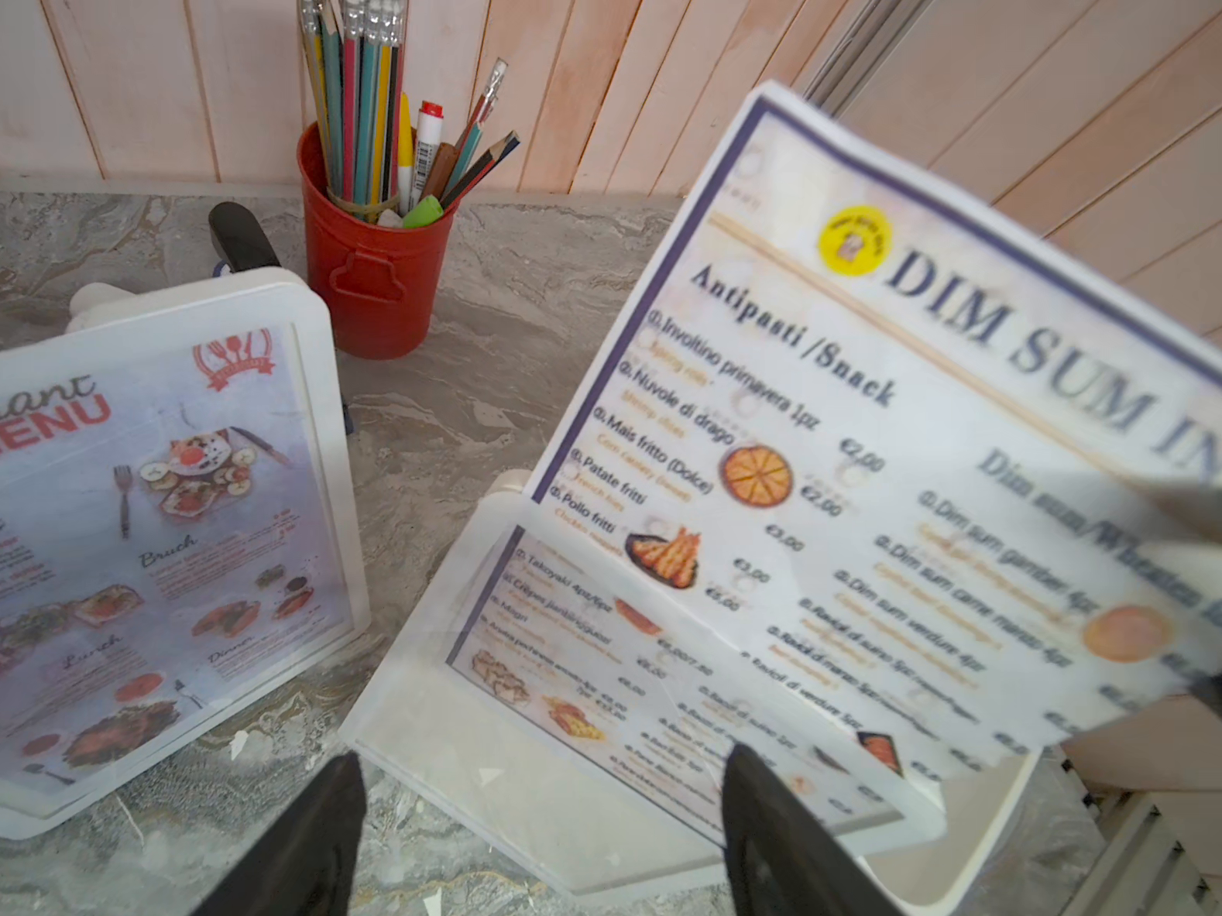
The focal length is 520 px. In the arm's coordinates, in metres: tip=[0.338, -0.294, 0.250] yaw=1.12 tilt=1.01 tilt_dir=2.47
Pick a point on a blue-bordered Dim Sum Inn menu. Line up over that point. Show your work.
Blue-bordered Dim Sum Inn menu: pixel (939, 452)
Spot straight below the gripper: (402, 778)
Error right in the image ≈ 0.075 m
Error up in the image ≈ 0.055 m
Image right, in the arm's axes = (cos(yaw), sin(yaw)) = (cos(1.12), sin(1.12)) = (0.436, 0.900)
Image up, in the arm's axes = (-sin(yaw), cos(yaw)) = (-0.900, 0.436)
Move = error right × image right + error up × image up = 0.075 × (0.436, 0.900) + 0.055 × (-0.900, 0.436) = (-0.017, 0.091) m
Target = tip + move = (0.338, -0.294) + (-0.017, 0.091) = (0.321, -0.203) m
Distance to move = √((-0.017)² + 0.091²) = 0.093 m
Already lined up (within 0.02 m)? 0.093 ≥ 0.02, so no
